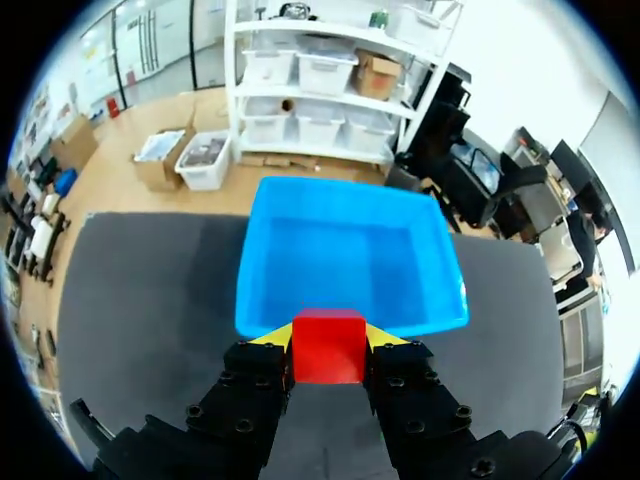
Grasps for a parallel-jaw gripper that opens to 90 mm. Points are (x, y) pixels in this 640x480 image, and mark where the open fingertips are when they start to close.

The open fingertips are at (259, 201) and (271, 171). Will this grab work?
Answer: No

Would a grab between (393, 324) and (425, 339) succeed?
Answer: No

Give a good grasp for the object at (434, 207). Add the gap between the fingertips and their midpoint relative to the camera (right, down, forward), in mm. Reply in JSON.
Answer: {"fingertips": [[376, 356], [378, 312]], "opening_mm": 44, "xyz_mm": [47, 87, 188]}

